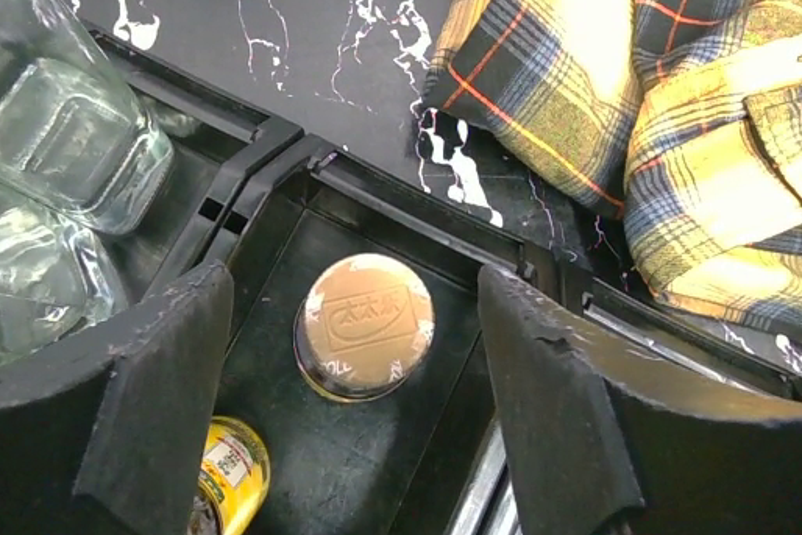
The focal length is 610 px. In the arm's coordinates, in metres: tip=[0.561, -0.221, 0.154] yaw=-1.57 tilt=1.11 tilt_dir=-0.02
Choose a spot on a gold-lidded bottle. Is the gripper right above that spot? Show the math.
Gold-lidded bottle: pixel (362, 329)
Spot straight below the gripper: (356, 281)
Offset right in the picture ≈ 0.000 m
Offset up in the picture ≈ -0.012 m
Picture right, in the arm's axes = (cos(yaw), sin(yaw)) = (cos(-1.57), sin(-1.57)) = (0.001, -1.000)
Picture up, in the arm's axes = (-sin(yaw), cos(yaw)) = (1.000, 0.001)
Move = offset right · picture right + offset up · picture up = 0.000 · (0.001, -1.000) + (-0.012) · (1.000, 0.001) = (-0.012, 0.000) m
New position = tip + move = (0.561, -0.221) + (-0.012, 0.000) = (0.549, -0.221) m
Length of the move = √((-0.012)² + 0.000²) = 0.012 m
Lined up (within 0.02 m)? 0.012 < 0.02, so yes
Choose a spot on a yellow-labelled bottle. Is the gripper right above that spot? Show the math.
Yellow-labelled bottle: pixel (230, 478)
Spot straight below the gripper: (356, 281)
Offset right in the picture ≈ -0.036 m
Offset up in the picture ≈ -0.054 m
Picture right, in the arm's axes = (cos(yaw), sin(yaw)) = (cos(-1.57), sin(-1.57)) = (0.001, -1.000)
Picture up, in the arm's axes = (-sin(yaw), cos(yaw)) = (1.000, 0.001)
Move = offset right · picture right + offset up · picture up = -0.036 · (0.001, -1.000) + (-0.054) · (1.000, 0.001) = (-0.054, 0.036) m
New position = tip + move = (0.561, -0.221) + (-0.054, 0.036) = (0.507, -0.185) m
Length of the move = √((-0.054)² + 0.036²) = 0.065 m
Lined up (within 0.02 m)? 0.065 ≥ 0.02, so no
